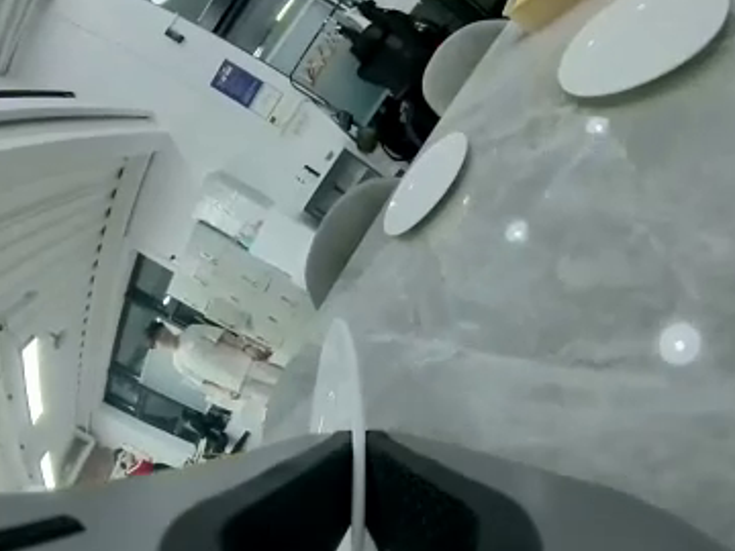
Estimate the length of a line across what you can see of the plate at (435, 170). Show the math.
True size ≈ 15.4 cm
Edge pixels: (390, 233), (460, 135)
Apparent size = √((460 − 390)² + (233 − 135)²) = 120 px
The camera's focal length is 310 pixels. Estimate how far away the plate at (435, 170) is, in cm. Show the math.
Depth = focal length × true size ÷ apparent size = 310 × 15.4 ÷ 120 = 39.8 cm
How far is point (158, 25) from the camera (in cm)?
211.8
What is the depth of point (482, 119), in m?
0.338
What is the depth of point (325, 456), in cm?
8.9
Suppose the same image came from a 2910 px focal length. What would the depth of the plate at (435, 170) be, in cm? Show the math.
Depth = focal length × true size ÷ apparent size = 2910 × 15.4 ÷ 120 = 373.4 cm
